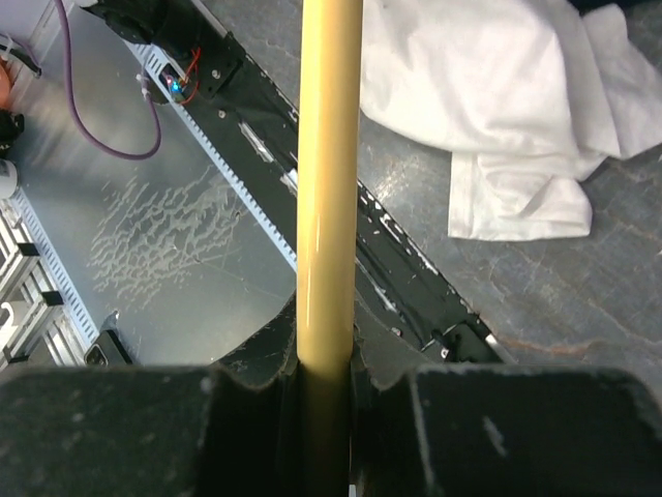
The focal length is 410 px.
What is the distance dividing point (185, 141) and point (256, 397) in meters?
0.572

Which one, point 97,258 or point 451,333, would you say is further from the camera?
point 97,258

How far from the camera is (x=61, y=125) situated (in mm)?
676

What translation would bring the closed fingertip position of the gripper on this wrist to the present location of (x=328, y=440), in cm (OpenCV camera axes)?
(0.1, 2.1, -7.0)

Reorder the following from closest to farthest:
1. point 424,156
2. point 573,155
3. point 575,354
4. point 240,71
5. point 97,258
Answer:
point 573,155
point 575,354
point 424,156
point 240,71
point 97,258

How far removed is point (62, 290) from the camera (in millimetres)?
672

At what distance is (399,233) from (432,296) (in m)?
0.074

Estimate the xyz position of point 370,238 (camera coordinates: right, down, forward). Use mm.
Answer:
(44, -12, 442)

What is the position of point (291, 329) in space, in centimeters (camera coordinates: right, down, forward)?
(-1.0, 1.9, 9.8)

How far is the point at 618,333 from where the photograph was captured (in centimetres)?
34.6

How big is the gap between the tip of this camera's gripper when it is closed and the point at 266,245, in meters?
0.357

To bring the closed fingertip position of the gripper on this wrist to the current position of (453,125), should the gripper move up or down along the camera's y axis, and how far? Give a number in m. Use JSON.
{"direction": "up", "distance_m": 0.128}

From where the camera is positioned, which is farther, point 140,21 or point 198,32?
point 198,32

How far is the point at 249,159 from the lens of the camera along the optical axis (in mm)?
508

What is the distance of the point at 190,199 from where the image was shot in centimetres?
55.0

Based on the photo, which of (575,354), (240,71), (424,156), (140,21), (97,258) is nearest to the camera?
(575,354)

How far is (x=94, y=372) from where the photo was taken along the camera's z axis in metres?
0.034

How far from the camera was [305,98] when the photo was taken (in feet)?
0.235

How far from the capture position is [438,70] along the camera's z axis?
0.349 meters

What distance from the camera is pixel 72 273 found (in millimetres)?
660

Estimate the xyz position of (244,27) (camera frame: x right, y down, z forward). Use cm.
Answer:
(-11.1, -28.6, 51.6)

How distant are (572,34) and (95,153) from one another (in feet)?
2.139

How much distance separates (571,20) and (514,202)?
15.4 cm

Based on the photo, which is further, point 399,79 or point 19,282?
point 19,282

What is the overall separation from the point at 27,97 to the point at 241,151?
501 mm

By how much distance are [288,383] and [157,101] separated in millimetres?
615

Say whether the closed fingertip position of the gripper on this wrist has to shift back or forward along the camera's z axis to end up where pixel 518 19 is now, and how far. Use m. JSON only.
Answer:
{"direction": "forward", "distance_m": 0.152}
